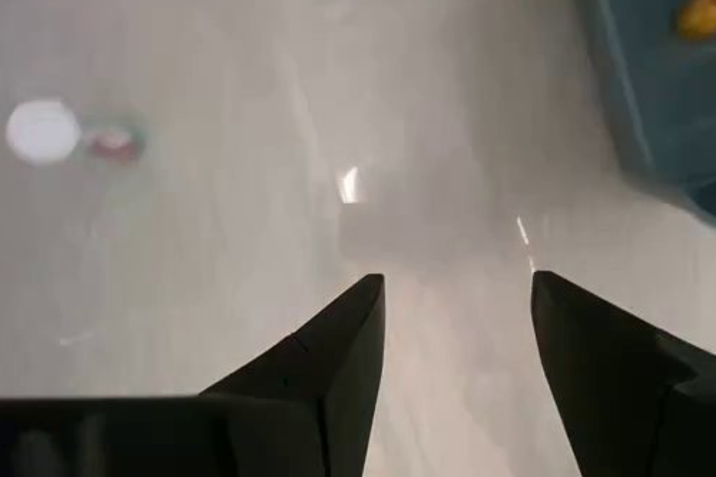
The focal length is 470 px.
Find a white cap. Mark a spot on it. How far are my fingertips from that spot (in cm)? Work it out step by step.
Where the fingertips would meet: at (468, 298), depth ≈ 10.9 cm
White cap: at (43, 128), depth ≈ 20.2 cm
Ahead = object depth - fingertip depth = 20.2 - 10.9 = 9.3 cm
Right of the fingertips ≈ -17.7 cm
Down from the fingertips ≈ -5.8 cm
Total distance = √(ahead² + right² + down²) = √(9.3² + (-17.7)² + (-5.8)²) = 20.8 cm
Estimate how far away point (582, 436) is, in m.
0.082
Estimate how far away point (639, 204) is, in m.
0.266
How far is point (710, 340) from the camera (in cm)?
27.1
